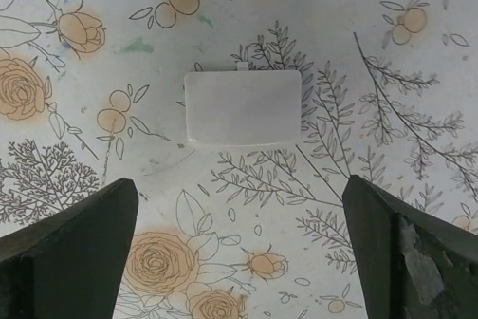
Find a small flat white cover. Give the pixel, then the depth in m. Answer in JSON. -> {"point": [242, 106], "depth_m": 0.173}
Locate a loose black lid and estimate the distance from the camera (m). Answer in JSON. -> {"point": null, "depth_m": null}
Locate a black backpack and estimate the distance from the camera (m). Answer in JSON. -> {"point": null, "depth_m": null}
